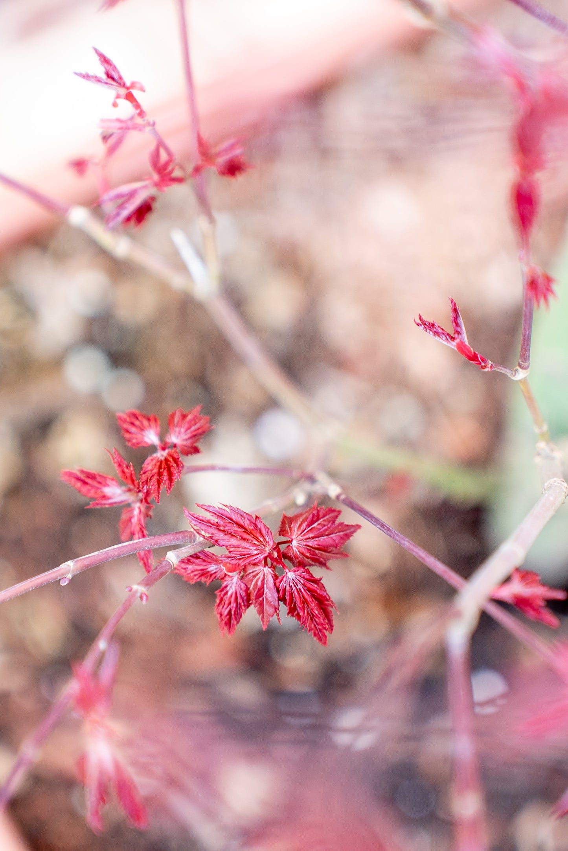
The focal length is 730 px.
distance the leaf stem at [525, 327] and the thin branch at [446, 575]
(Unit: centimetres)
That's roughly 4.5 centimetres.
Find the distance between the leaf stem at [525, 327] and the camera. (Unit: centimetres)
12.2 centimetres from the camera.
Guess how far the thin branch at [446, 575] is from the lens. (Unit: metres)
About 0.129 metres.
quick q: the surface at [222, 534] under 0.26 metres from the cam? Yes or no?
yes
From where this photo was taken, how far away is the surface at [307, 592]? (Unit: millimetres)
Estimated at 118 millimetres.
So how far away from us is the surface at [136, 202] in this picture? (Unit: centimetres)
Somewhere near 13.9 centimetres.
